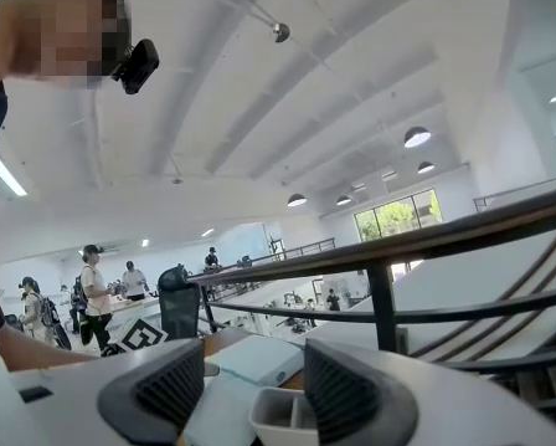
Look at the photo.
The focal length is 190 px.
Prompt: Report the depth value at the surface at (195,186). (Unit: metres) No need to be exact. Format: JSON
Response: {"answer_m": 4.7}

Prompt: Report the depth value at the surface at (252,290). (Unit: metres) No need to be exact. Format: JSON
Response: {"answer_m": 5.3}

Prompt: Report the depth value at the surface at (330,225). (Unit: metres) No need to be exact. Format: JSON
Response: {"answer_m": 6.8}

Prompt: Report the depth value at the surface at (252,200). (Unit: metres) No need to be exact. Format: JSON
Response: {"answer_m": 5.8}

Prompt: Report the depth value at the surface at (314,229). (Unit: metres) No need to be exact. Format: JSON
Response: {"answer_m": 7.1}

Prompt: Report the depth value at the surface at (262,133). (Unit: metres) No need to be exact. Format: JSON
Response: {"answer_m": 4.2}

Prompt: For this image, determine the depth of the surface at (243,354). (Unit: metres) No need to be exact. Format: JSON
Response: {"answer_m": 0.5}

